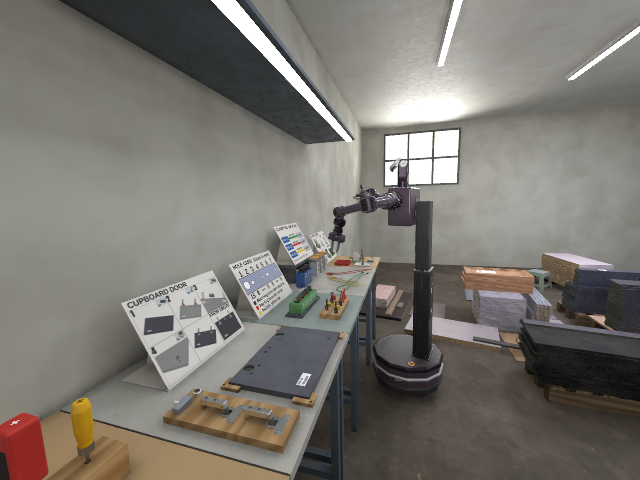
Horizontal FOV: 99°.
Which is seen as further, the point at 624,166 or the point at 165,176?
the point at 624,166

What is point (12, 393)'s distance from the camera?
26.68 inches

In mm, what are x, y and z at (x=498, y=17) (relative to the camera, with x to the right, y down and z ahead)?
(1578, -1967, 2435)

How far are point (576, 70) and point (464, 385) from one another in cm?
405.4

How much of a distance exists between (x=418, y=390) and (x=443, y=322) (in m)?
1.355

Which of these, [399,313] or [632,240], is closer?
[399,313]

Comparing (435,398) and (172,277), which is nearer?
(172,277)

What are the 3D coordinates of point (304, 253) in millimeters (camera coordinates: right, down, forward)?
(-120, 104, 2128)

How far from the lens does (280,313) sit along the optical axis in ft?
4.600

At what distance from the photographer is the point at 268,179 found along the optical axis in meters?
1.944

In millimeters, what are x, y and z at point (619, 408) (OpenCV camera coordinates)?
(1956, 1100, 1798)

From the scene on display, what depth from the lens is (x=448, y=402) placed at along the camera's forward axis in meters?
1.938

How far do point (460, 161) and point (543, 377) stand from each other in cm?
478.9

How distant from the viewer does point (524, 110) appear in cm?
503.9

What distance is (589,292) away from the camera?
9.976ft

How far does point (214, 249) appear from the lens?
55.00 inches

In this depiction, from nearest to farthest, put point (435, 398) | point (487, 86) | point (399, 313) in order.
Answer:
point (435, 398), point (399, 313), point (487, 86)

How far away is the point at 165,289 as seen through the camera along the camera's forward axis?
98.8cm

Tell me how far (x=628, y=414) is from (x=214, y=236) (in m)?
2.815

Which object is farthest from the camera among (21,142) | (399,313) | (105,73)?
(399,313)

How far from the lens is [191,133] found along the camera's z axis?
4.048 ft

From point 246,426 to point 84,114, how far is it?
3.247ft

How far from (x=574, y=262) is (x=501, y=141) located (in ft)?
9.002
